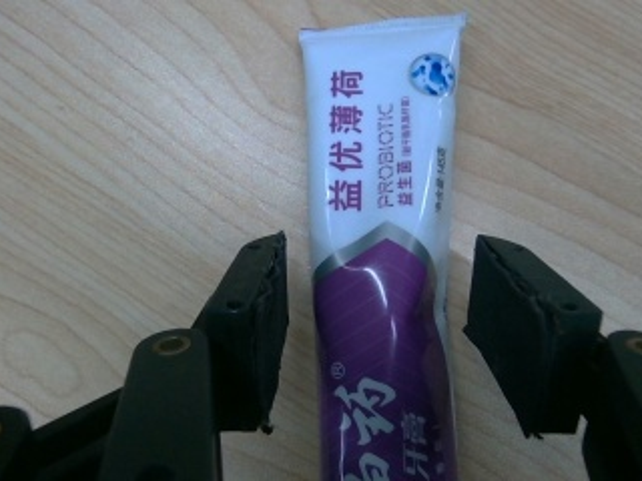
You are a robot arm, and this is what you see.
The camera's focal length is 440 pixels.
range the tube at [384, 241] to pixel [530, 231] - 46 mm
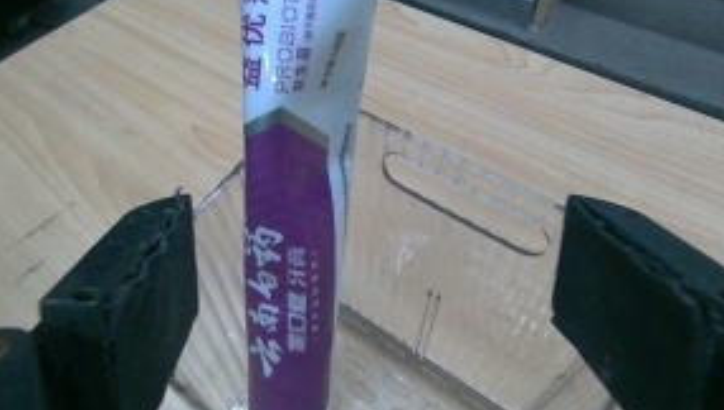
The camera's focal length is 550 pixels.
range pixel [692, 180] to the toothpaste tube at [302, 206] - 244 mm
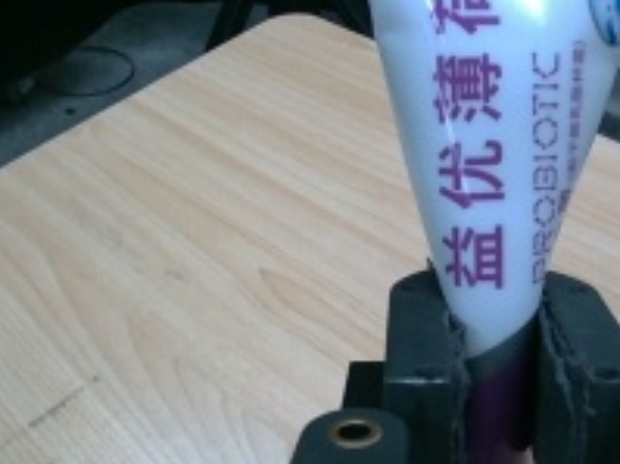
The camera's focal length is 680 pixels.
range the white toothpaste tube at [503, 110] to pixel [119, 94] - 1563 mm
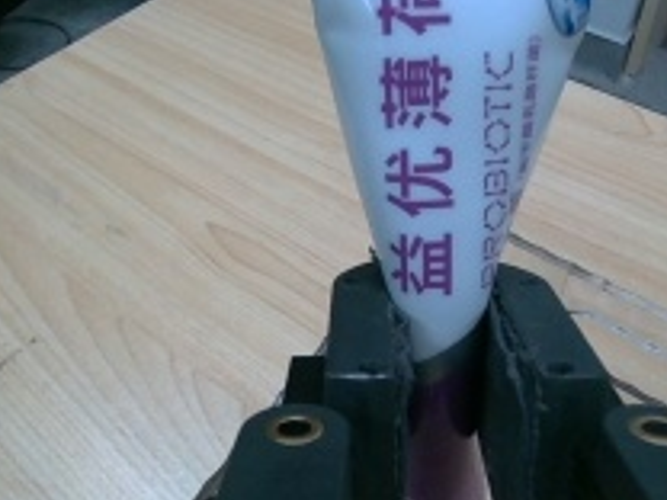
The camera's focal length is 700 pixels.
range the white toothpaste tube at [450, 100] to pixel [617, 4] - 1383 mm
